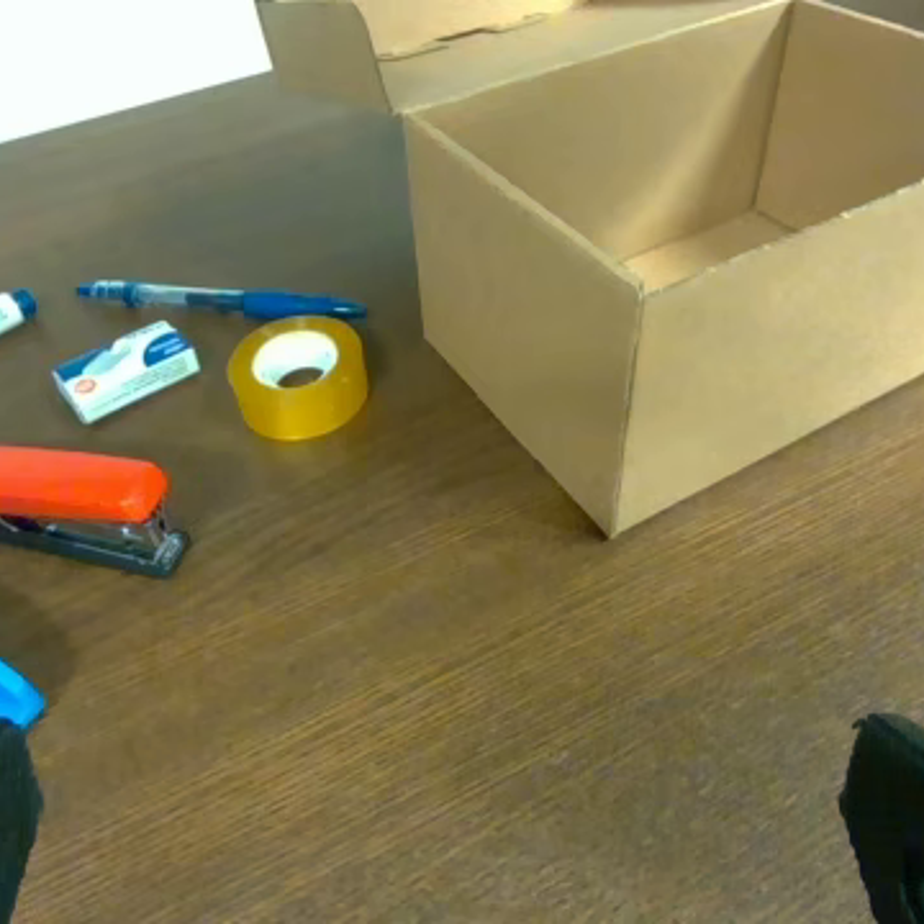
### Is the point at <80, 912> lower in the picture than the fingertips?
yes

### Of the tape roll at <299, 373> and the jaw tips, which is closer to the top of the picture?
the tape roll at <299, 373>

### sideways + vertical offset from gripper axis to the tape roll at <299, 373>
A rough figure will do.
left by 6cm, then down by 4cm

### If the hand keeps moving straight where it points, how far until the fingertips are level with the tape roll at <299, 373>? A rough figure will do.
roughly 24cm

